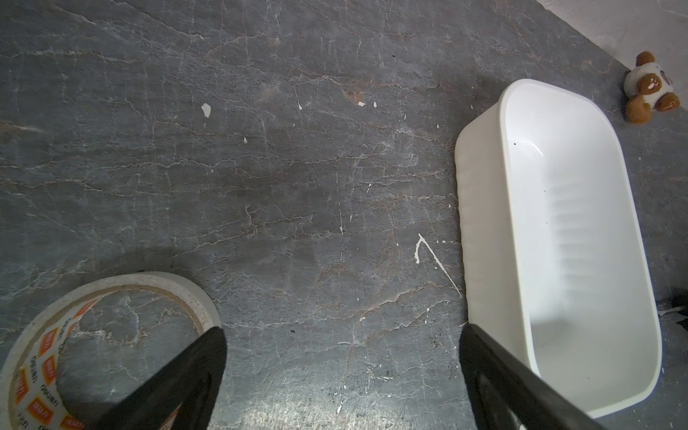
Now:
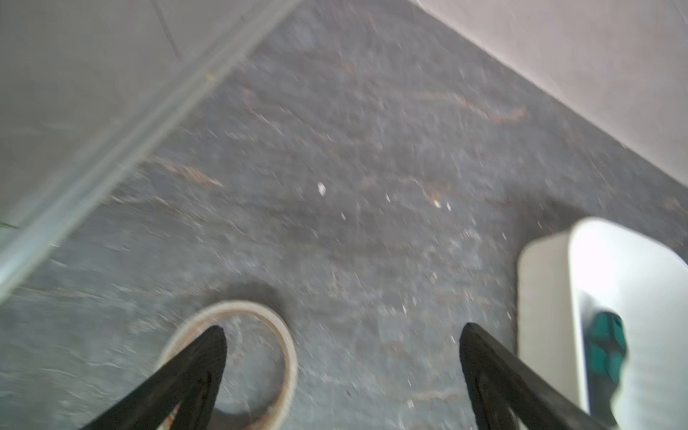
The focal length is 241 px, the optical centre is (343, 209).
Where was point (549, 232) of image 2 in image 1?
[482, 112]
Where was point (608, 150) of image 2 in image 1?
[532, 15]
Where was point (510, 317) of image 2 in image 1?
[450, 207]
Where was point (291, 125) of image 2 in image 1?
[135, 24]
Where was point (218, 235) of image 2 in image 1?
[59, 201]
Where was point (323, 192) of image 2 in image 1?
[209, 114]
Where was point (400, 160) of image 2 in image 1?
[306, 55]
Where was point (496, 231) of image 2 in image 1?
[428, 122]
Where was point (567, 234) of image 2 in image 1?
[498, 102]
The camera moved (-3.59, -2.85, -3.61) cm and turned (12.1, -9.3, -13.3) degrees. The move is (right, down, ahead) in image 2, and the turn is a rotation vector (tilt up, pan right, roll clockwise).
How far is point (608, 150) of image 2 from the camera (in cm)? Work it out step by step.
In image 1: (532, 15)
Lens distortion: small, but non-square pixels can throw off triangulation
Estimated depth ≈ 36.7 cm
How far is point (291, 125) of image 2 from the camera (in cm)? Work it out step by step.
In image 1: (135, 24)
Lens distortion: small, but non-square pixels can throw off triangulation
Estimated depth ≈ 25.7 cm
